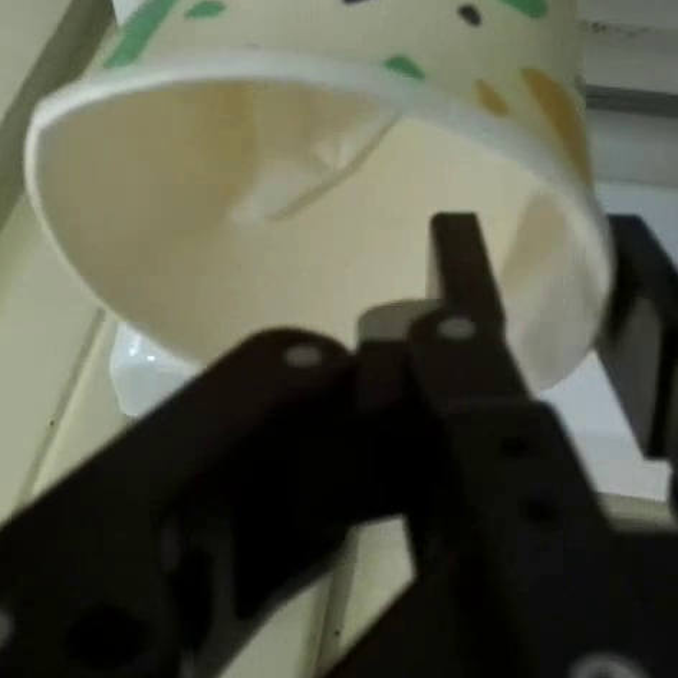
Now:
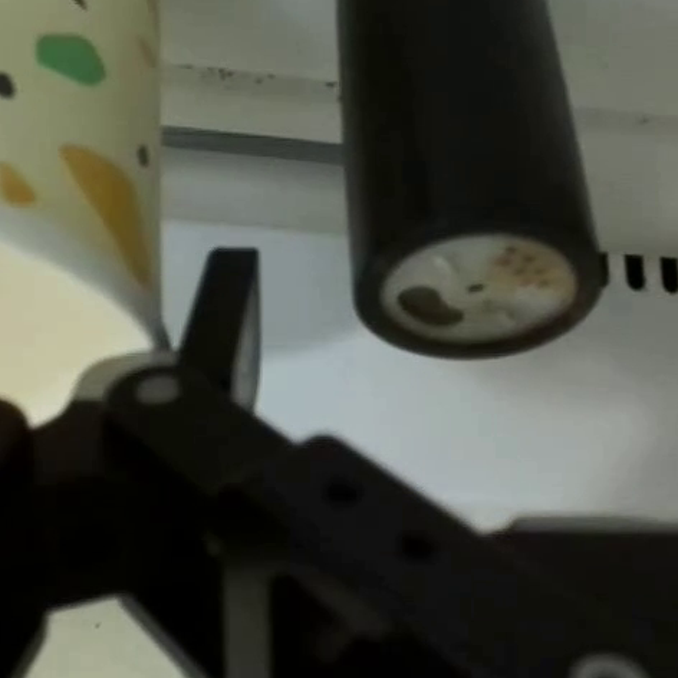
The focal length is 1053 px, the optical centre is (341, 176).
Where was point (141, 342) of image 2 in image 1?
[577, 243]
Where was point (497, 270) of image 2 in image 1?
out of view
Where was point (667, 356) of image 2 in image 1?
out of view
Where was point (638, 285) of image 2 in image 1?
out of view
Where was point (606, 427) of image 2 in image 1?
out of view
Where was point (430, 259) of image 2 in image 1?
out of view
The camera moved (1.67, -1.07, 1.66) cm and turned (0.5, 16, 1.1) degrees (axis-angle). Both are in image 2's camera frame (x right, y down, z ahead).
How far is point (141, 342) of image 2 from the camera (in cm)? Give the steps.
In image 1: (577, 243)
Lens distortion: small
Corrected for the turn = (577, 243) rotated by (-0.5, -16, -1.1) degrees = (280, 249)
Shift in x = 280 - 141 = 139 px
Pixels from centre = 280 - 341 = -61 px
Depth = (focal length * move right - pixels from centre * move ahead) / shift = (1053 * 1.67 - (-61) * 1.66) / 139 = (1758.51 - (-101.26)) / 139 = 1859.77 / 139 = 13.4 cm
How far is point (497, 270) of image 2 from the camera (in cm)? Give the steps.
In image 1: out of view, so can't triangulate
Depth by eye ~ 15.5 cm
